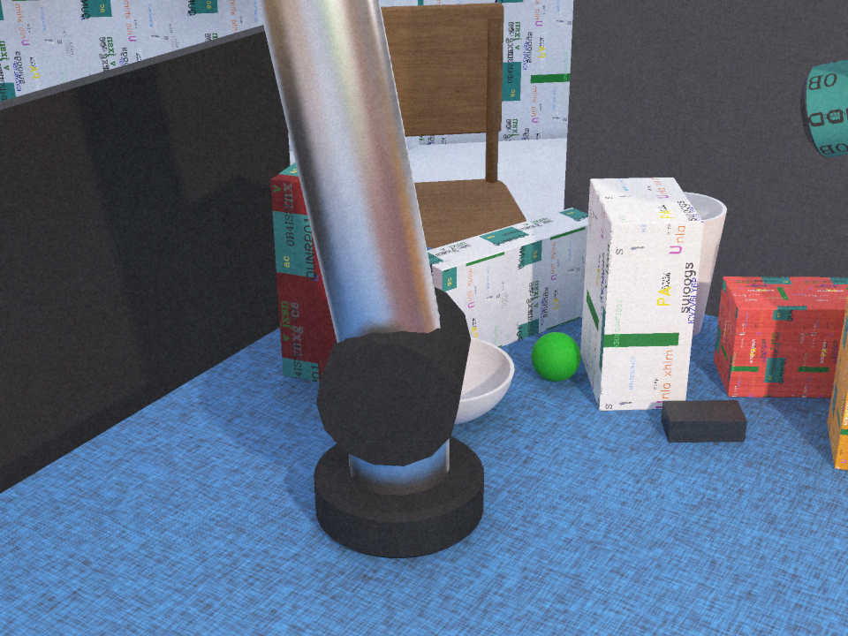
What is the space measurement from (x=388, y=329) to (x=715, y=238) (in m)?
0.394

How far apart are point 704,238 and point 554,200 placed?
2933mm

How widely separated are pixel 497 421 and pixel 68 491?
31.8 cm

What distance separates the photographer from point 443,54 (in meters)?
2.571

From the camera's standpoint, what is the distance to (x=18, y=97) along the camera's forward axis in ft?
3.315

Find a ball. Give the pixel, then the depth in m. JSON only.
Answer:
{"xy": [556, 356], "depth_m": 0.958}

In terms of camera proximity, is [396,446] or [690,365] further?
[690,365]

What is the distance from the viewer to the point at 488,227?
8.060ft

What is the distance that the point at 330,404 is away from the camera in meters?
0.736

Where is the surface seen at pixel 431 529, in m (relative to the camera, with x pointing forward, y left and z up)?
(0.764, -0.005, -0.134)

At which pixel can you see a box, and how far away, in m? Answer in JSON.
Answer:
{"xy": [639, 291], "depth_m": 0.895}

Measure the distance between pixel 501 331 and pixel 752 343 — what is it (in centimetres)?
21.0

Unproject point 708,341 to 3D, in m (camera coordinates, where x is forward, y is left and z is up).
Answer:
(1.045, -0.246, -0.020)

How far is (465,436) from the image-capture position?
0.906 meters

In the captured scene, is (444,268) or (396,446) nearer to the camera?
(396,446)

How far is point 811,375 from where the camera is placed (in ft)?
3.105

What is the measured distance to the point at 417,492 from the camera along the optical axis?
779 millimetres

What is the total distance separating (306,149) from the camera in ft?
2.257

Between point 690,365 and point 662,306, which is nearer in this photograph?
point 662,306
